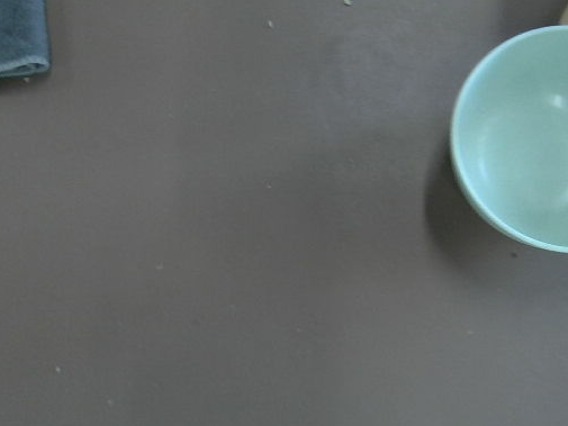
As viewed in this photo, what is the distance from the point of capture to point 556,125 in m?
0.328

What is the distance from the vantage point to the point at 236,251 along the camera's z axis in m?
0.367

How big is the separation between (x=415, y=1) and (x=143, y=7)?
0.204m

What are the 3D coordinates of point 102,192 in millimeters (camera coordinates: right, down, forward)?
(-131, -14, 384)

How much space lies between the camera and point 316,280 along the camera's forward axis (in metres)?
0.358

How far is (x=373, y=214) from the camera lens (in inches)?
14.21

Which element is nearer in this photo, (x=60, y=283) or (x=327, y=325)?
(x=327, y=325)

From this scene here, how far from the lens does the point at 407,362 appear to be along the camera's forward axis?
13.49 inches

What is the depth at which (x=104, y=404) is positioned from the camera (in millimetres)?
358

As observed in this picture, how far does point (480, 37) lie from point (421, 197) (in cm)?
12.4

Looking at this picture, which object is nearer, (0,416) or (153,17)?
(0,416)

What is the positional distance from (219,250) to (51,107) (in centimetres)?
16.8

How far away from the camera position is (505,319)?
1.118ft

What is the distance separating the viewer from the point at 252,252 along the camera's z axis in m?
0.365

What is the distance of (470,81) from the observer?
307 mm

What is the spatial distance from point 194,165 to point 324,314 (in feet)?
0.464

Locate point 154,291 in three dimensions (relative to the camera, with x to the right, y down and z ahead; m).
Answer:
(-0.090, 0.055, 0.368)

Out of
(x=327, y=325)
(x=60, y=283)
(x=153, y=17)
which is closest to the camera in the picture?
(x=327, y=325)

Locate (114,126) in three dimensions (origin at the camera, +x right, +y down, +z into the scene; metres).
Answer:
(-0.125, -0.063, 0.392)

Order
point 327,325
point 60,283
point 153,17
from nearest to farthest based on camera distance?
point 327,325 → point 60,283 → point 153,17

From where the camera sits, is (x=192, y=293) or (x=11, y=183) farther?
(x=11, y=183)

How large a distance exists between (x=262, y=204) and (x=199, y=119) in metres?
0.079

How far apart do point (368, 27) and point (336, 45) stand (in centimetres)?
2.7
